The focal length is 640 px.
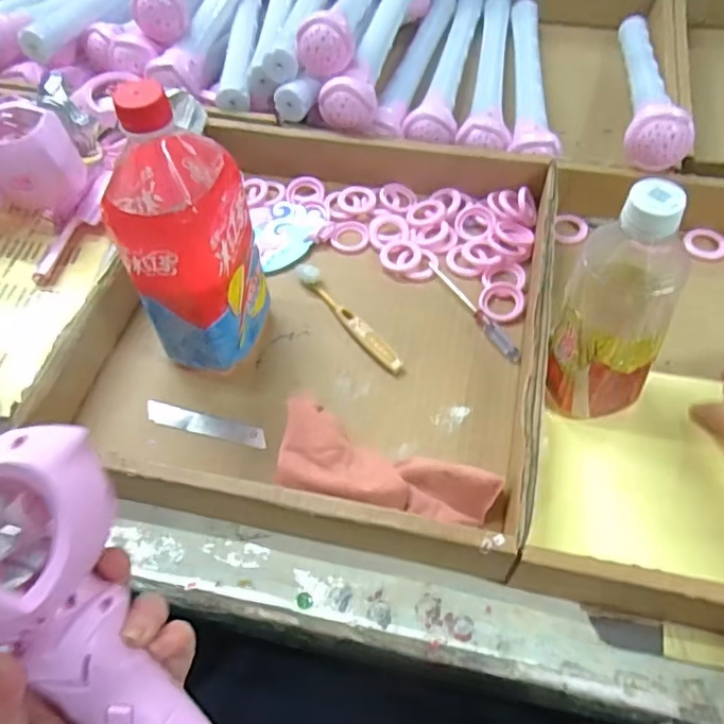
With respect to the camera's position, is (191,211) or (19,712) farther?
(191,211)

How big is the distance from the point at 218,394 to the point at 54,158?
0.766ft

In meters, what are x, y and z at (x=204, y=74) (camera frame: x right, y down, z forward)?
(-0.165, -0.301, 0.668)

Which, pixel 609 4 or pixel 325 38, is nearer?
pixel 325 38

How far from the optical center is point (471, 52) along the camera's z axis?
29.06 inches

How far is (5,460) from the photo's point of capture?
0.815 feet

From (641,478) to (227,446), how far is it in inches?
11.85

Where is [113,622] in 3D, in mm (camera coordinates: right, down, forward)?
(-104, 109, 267)

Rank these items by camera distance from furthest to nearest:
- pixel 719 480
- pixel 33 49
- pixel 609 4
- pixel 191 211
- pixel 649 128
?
pixel 609 4, pixel 33 49, pixel 649 128, pixel 719 480, pixel 191 211

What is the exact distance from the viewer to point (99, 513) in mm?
272

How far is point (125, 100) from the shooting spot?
362 millimetres

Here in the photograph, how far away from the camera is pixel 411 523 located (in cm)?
38.6

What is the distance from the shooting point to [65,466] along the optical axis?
25.7cm

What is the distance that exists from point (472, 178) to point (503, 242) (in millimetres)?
74

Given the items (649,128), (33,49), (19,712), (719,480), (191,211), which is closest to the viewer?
(19,712)

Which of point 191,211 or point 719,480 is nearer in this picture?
point 191,211

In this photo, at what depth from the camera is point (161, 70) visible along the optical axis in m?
0.63

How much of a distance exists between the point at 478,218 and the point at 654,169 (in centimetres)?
15.5

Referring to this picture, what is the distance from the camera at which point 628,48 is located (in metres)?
0.72

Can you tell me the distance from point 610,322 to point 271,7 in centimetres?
55.1

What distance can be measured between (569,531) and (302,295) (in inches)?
11.29

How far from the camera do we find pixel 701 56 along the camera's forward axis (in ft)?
2.48

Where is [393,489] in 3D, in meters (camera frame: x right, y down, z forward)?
(0.021, 0.085, 0.422)
